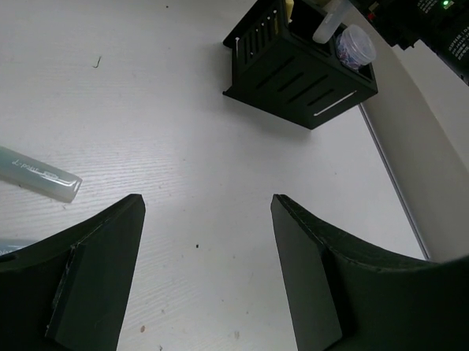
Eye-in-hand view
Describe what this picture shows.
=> A gripper's two dark fingers reach over a pale surface with pale greenish objects at the left and a black slotted container holding several items near the top right.
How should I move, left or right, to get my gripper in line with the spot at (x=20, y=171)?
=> Confirmed: left.
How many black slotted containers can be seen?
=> There is one black slotted container.
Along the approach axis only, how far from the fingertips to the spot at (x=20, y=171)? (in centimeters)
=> It's 8.6 centimeters.
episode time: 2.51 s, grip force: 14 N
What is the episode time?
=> The episode time is 2.51 s.
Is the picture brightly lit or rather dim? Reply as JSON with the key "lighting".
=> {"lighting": "rather dim"}
